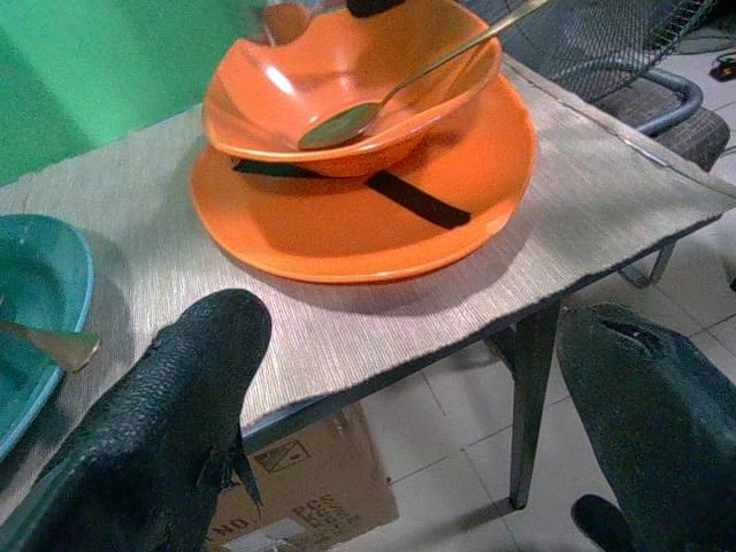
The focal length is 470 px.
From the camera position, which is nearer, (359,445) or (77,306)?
(77,306)

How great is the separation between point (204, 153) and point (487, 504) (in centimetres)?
67.9

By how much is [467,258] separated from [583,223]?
6.1cm

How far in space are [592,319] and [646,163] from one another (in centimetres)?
20.8

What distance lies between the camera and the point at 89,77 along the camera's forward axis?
0.38m

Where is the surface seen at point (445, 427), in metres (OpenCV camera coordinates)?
(0.126, 0.261, 0.824)

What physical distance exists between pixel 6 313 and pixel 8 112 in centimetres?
19.9

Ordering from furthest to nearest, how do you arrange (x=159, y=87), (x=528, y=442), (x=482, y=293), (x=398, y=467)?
(x=398, y=467)
(x=528, y=442)
(x=159, y=87)
(x=482, y=293)

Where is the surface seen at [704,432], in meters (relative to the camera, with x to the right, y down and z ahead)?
(0.043, 0.020, 0.061)

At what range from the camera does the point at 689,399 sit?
0.211 ft

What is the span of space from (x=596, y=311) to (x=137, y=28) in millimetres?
413

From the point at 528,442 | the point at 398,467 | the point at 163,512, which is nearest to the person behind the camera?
the point at 163,512

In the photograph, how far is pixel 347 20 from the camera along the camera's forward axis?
1.078 ft

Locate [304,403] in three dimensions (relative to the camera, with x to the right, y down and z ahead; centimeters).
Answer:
(-3.1, 5.5, 20.9)

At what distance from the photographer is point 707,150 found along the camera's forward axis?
66.4 centimetres

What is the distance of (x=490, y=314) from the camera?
215 mm

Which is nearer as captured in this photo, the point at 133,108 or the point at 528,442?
the point at 133,108

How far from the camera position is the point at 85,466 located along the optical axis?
2.06 inches

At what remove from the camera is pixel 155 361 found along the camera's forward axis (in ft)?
0.22

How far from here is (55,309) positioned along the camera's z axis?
257 mm

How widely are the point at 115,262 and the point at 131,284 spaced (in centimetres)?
2.9

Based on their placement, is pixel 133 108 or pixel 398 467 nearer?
pixel 133 108

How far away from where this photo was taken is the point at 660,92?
0.70 meters
